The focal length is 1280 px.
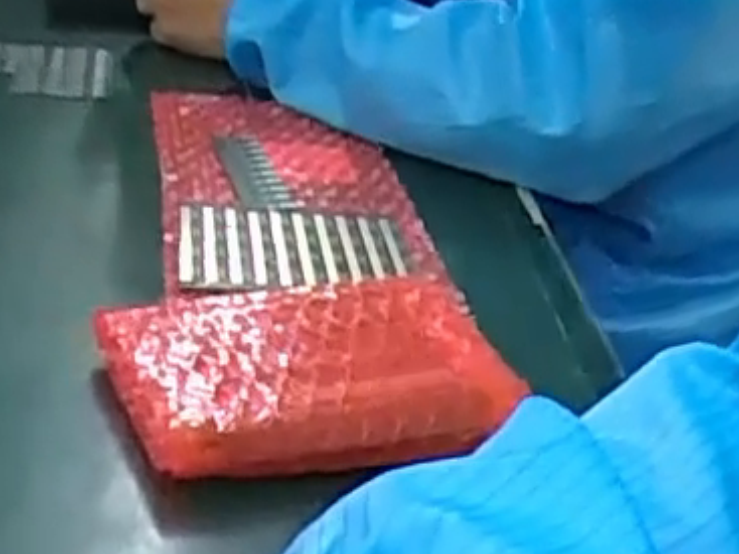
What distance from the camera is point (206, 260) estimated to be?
53.5 cm

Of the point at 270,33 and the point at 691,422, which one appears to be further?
the point at 270,33

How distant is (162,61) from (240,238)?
284 millimetres

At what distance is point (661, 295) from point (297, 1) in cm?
29.4

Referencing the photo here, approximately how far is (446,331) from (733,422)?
0.504 ft

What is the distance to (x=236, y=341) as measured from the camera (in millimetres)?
434

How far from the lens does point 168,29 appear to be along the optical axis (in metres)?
0.795

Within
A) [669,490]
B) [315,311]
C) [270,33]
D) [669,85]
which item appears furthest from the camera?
[270,33]

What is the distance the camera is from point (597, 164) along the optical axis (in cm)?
67.1

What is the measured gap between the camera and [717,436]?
1.045 feet

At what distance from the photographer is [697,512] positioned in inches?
11.62

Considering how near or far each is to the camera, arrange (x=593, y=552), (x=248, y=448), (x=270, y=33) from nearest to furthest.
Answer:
(x=593, y=552) < (x=248, y=448) < (x=270, y=33)

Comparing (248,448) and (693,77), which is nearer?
(248,448)

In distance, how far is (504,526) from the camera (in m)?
0.270

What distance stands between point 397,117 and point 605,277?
19.7cm

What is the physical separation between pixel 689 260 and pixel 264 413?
0.467 meters

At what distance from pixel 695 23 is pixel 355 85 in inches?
7.33

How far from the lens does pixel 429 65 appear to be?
2.169 feet

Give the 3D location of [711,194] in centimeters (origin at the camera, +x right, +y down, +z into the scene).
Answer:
(21.1, -5.1, 77.9)

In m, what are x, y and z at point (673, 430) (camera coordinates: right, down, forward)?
(0.077, 0.039, 0.320)

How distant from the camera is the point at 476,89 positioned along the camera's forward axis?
0.640 meters

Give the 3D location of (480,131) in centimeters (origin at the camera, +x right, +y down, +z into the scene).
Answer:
(5.7, -7.4, 65.1)

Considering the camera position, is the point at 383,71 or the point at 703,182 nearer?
the point at 383,71
